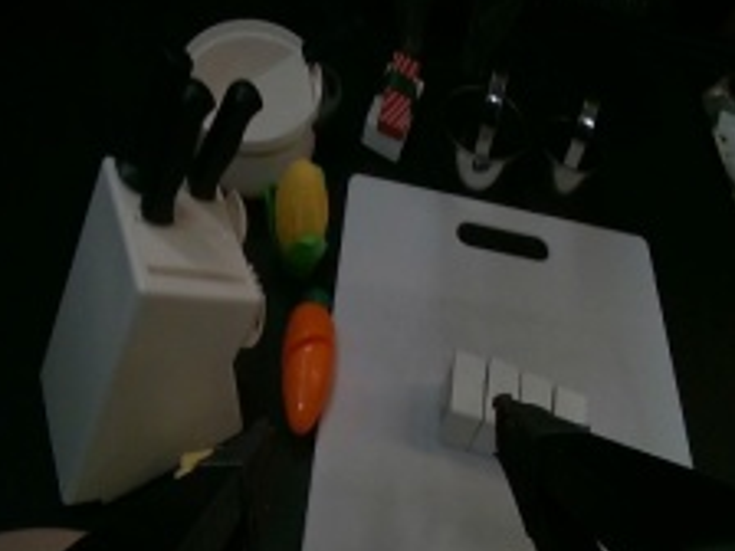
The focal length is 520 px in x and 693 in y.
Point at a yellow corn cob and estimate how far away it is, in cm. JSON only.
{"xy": [303, 195], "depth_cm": 35.7}
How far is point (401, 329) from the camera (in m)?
0.386
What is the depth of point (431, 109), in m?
0.497
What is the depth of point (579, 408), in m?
0.324
